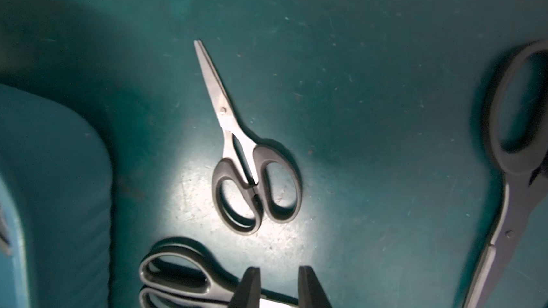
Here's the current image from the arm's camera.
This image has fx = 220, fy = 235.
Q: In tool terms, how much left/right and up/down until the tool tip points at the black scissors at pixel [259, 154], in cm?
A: 0.6 cm to the left; 2.9 cm up
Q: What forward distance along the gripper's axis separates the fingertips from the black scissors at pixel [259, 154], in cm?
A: Roughly 6.6 cm
